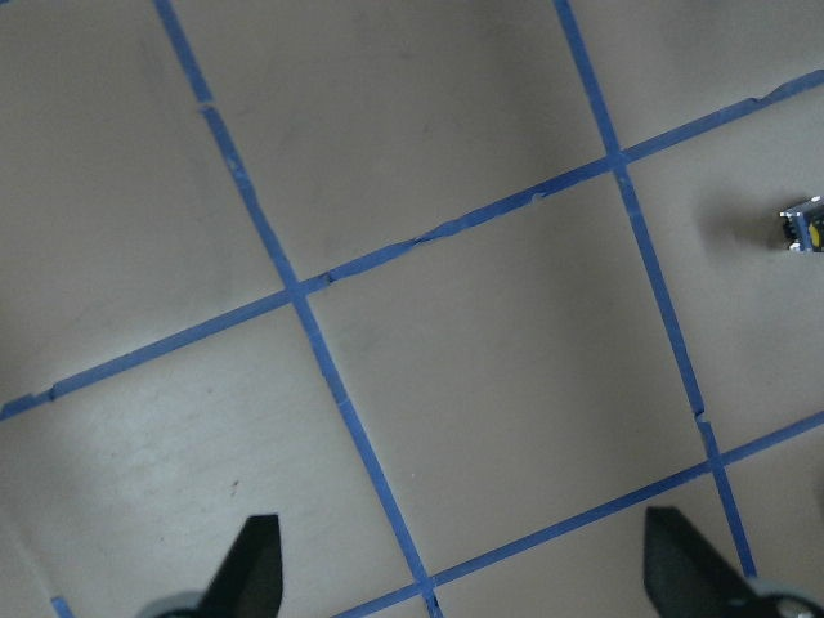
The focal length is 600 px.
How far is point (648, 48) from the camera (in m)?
0.403
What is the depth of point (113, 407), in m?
0.412
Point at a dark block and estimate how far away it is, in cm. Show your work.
Position in the image: (804, 228)
Edges: (801, 202), (801, 251)
Size in the image = 251 - 202 = 49 px
Real size ~ 3.5 cm
Distance from the camera = focal length * real size / size in the image = 600 * 3.5 / 49 = 42.9 cm
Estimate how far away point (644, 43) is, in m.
0.402
